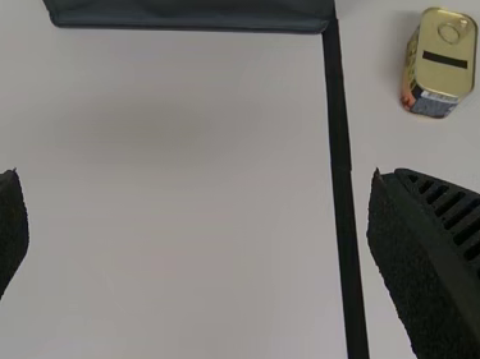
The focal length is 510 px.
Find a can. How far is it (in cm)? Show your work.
Position in the image: (442, 50)
Opposite edges: (433, 117), (447, 10)
Apparent size = sqrt((447 - 433)^2 + (117 - 10)^2) = 108 px
Physical size ≈ 10.8 cm
Depth = focal length * physical size / apparent size = 510 * 10.8 / 108 = 51.0 cm
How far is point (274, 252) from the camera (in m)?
0.439
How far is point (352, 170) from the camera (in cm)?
47.3
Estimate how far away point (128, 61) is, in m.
0.518
